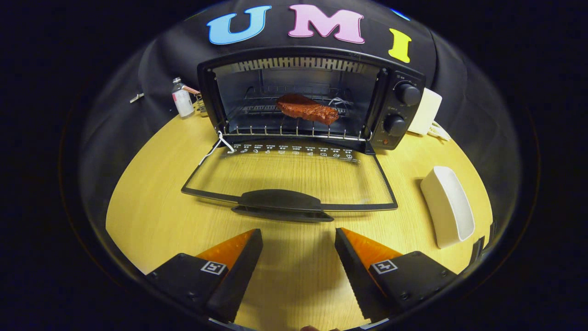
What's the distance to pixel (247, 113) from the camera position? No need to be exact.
Its depth is about 27 cm.
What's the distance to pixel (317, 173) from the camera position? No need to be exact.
Its depth is about 21 cm.
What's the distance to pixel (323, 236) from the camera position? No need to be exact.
Its depth is about 15 cm.
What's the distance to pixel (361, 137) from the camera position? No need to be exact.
Its depth is about 22 cm.
